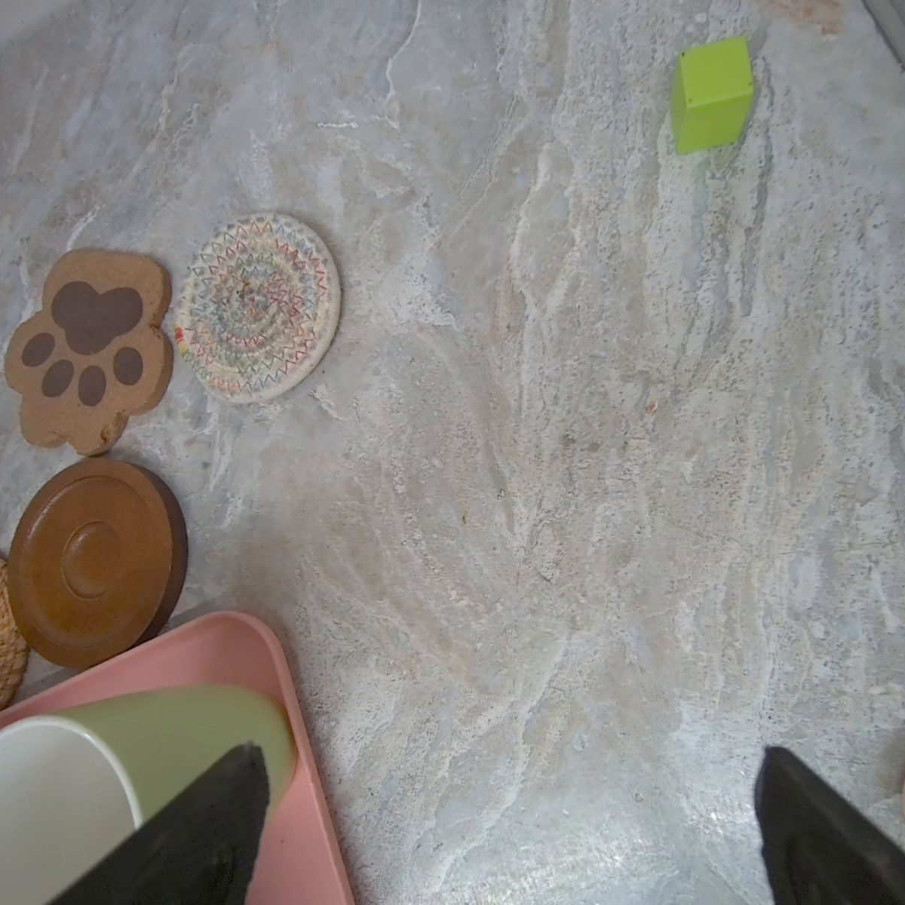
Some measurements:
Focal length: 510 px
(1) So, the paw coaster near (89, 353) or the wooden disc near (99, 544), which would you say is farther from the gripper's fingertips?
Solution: paw coaster
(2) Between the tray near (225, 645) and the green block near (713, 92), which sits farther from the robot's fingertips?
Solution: green block
